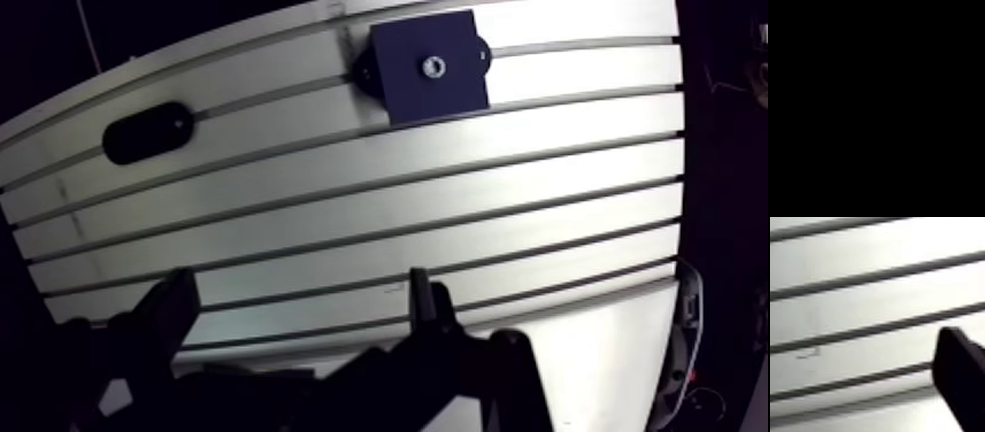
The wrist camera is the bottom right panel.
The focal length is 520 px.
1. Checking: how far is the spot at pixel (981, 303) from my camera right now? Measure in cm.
48.7
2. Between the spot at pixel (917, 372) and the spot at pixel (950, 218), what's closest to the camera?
spot at pixel (950, 218)
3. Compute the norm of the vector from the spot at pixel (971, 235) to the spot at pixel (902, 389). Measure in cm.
15.8
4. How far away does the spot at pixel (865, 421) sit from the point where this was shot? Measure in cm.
49.8
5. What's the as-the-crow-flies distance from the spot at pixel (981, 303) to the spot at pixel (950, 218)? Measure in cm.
9.4
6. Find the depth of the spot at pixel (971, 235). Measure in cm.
44.6
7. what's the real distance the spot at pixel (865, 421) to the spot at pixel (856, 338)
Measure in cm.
8.9
